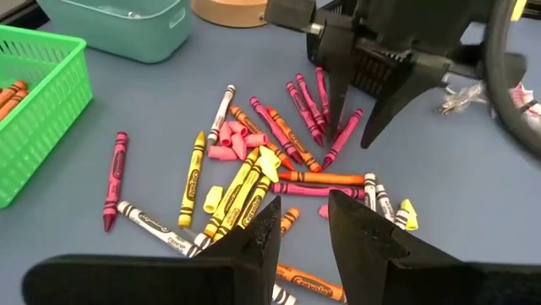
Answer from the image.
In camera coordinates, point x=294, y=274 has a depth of 18.5 centimeters.
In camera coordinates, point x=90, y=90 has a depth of 26.0 centimeters.
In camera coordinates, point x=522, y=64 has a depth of 17.7 centimeters.
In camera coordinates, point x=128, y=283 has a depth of 3.5 centimeters.
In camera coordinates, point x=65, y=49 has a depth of 24.0 centimeters.
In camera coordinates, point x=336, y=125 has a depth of 23.3 centimeters.
